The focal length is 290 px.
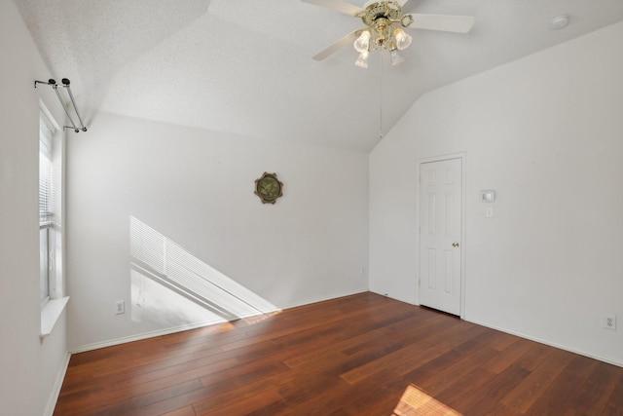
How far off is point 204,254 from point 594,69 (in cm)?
427

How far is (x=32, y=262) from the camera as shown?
1.69 metres

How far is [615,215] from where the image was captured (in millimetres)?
2512

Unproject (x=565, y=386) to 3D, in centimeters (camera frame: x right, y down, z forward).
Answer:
(192, 135, 220)

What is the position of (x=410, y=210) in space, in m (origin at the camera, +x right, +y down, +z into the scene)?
(1.43, 0.04, 4.18)

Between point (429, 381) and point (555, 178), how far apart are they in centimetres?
228

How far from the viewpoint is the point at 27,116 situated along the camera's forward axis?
1.62 m

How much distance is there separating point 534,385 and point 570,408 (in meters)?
0.26

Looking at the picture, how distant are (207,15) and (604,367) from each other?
171 inches

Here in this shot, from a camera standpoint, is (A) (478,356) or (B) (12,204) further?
(A) (478,356)

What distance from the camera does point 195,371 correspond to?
240 cm

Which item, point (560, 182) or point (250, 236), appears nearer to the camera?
point (560, 182)

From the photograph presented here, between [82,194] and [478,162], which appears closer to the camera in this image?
[82,194]

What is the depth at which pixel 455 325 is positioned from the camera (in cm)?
334

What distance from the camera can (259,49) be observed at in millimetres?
2623

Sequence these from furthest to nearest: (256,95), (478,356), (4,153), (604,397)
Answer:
(256,95)
(478,356)
(604,397)
(4,153)

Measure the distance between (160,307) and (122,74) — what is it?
2.29 m

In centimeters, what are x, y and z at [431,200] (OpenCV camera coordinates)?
(163, -11, 392)

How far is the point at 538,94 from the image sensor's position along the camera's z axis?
2.97m

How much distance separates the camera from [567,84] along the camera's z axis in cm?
279

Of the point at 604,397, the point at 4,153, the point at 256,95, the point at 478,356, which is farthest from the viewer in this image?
the point at 256,95

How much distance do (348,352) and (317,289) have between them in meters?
1.58

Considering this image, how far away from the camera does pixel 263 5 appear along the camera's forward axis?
221 centimetres
